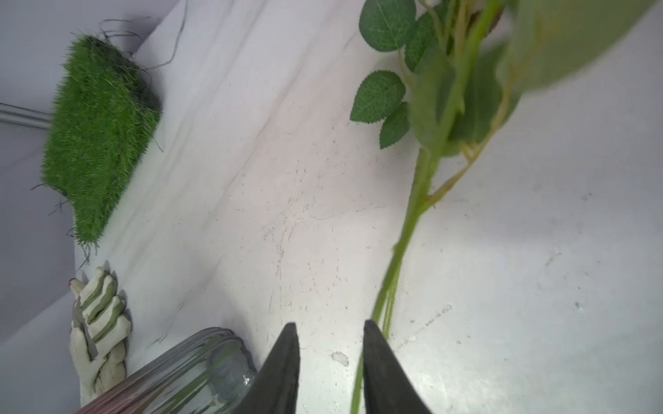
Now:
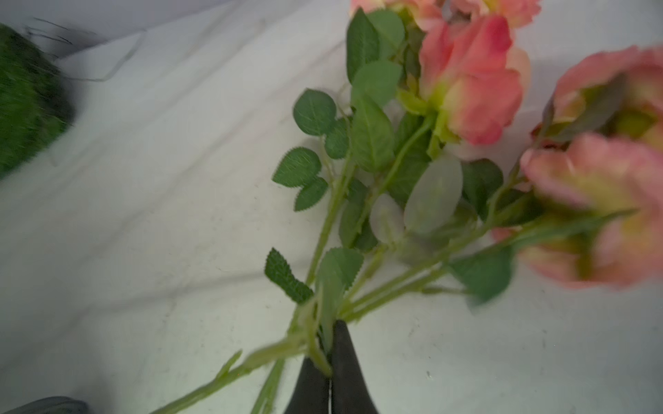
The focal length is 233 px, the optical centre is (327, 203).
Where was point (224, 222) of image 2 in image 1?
[309, 172]
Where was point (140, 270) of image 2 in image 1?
[248, 227]
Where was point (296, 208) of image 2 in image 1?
[382, 145]
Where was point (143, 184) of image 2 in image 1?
[229, 151]
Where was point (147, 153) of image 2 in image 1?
[225, 121]
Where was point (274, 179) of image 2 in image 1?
[352, 118]
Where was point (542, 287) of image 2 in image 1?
out of view
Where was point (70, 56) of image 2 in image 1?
[140, 48]
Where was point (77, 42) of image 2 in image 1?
[141, 31]
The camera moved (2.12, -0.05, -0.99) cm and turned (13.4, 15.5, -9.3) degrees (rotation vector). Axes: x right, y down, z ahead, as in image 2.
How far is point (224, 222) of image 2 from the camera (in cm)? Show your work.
Match in image 1: (309, 172)
Lens distortion: small
Corrected for the turn = (309, 172) rotated by (-13.4, -15.5, 9.3) degrees = (244, 219)
Shift in x = 244 - 224 = 20 px
Pixels from centre = 244 - 327 = -83 px
Depth = (focal length * move right - pixels from centre * move ahead) / shift = (233 * 2.12 - (-83) * (-0.99)) / 20 = (493.96 - 82.17) / 20 = 411.79 / 20 = 20.6 cm
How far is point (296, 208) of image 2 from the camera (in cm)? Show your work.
Match in image 1: (382, 145)
Lens distortion: small
Corrected for the turn = (382, 145) rotated by (-13.4, -15.5, 9.3) degrees = (321, 206)
Shift in x = 321 - 296 = 25 px
Pixels from centre = 321 - 327 = -6 px
Depth = (focal length * move right - pixels from centre * move ahead) / shift = (233 * 2.12 - (-6) * (-0.99)) / 25 = (493.96 - 5.94) / 25 = 488.02 / 25 = 19.5 cm
